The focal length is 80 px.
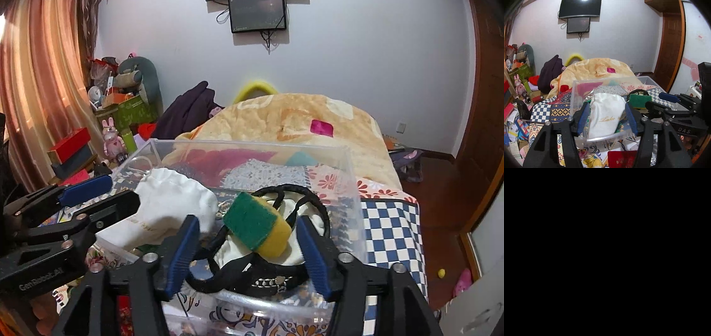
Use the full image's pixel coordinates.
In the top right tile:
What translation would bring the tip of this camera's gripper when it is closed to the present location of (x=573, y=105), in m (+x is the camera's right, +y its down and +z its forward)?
(-0.068, 0.008, 0.014)

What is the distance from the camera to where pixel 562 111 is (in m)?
0.21

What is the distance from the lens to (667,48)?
59.01 inches

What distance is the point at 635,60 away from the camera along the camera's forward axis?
1.85 meters

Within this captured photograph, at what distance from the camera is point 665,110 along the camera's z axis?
0.10 meters

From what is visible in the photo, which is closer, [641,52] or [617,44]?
[617,44]

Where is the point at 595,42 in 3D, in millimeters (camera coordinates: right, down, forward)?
(-231, -769, 1354)

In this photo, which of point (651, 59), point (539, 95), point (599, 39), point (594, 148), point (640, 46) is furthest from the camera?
point (651, 59)

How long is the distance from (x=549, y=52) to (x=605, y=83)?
1.53 meters

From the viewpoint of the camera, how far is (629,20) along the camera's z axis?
1255mm

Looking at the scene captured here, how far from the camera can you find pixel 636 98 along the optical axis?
0.20m

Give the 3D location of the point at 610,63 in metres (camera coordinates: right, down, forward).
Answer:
(0.033, -0.210, 0.806)

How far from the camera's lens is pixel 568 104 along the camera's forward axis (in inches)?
9.09

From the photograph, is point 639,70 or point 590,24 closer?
point 590,24

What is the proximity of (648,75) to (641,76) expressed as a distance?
219.9 centimetres

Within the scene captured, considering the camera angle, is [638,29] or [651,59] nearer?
[638,29]

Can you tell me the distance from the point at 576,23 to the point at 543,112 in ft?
4.60

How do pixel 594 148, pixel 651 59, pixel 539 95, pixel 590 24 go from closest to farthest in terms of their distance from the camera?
pixel 594 148 < pixel 539 95 < pixel 590 24 < pixel 651 59

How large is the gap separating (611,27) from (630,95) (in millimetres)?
1532

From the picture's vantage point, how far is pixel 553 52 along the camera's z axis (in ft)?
3.78

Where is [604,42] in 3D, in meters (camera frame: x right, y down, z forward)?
(-0.061, -0.805, 1.397)

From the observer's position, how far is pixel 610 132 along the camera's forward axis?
0.382 feet

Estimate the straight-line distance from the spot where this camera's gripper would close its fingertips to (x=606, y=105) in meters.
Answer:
0.04

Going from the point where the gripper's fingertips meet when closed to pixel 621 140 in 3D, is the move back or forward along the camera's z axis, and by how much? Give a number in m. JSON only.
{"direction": "forward", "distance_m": 0.023}

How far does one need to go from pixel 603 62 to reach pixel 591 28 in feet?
2.98

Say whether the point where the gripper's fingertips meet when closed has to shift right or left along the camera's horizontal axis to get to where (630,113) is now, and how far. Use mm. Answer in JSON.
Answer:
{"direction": "right", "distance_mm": 29}

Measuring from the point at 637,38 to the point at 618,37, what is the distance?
0.49 meters
